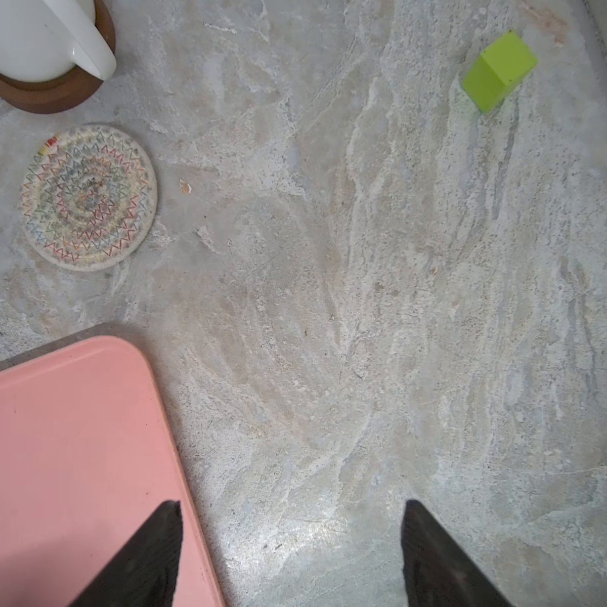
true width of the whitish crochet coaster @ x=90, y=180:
0.10 m
